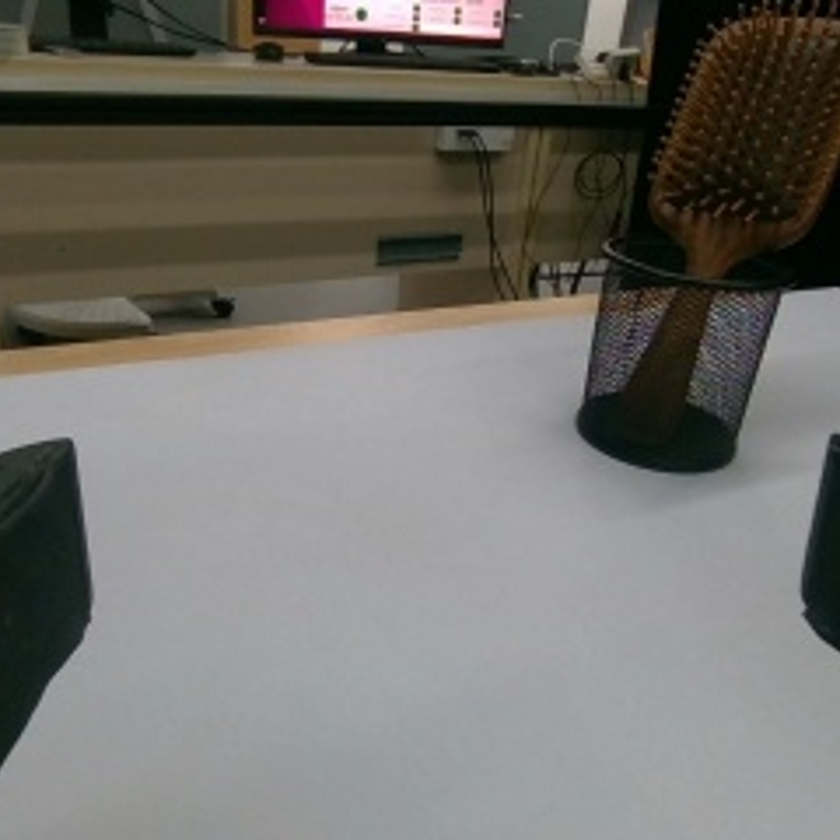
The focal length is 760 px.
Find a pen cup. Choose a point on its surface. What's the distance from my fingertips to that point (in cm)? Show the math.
Where the fingertips would meet: pixel (434, 463), depth ≈ 11.2 cm
Pen cup: pixel (680, 323), depth ≈ 34.4 cm
Ahead = object depth − fingertip depth = 34.4 − 11.2 = 23.2 cm
Right of the fingertips ≈ 13.4 cm
Down from the fingertips ≈ -5.0 cm
Total distance = √(ahead² + right² + down²) = √(23.2² + 13.4² + (-5.0)²) = 27.3 cm
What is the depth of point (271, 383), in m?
0.44
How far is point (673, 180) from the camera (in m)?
0.38
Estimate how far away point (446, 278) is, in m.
1.80
